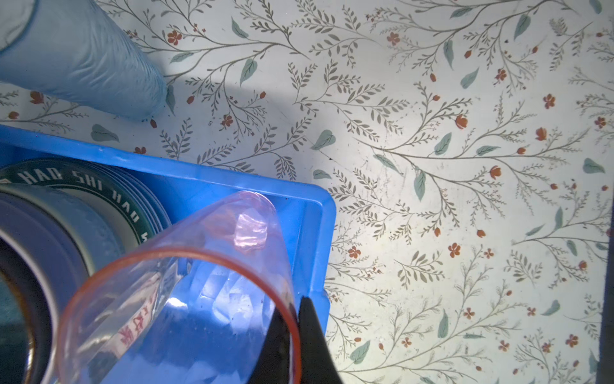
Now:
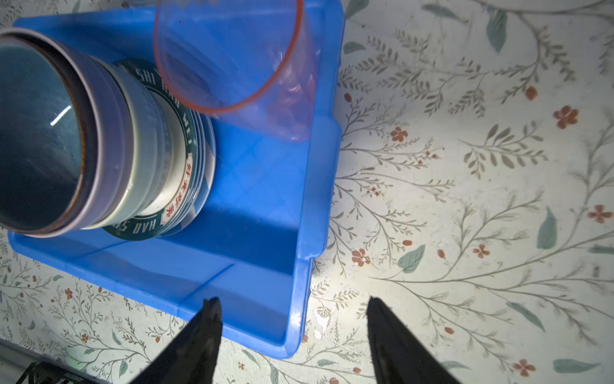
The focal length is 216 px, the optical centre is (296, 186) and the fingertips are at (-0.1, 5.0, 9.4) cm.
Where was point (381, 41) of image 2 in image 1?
[344, 175]
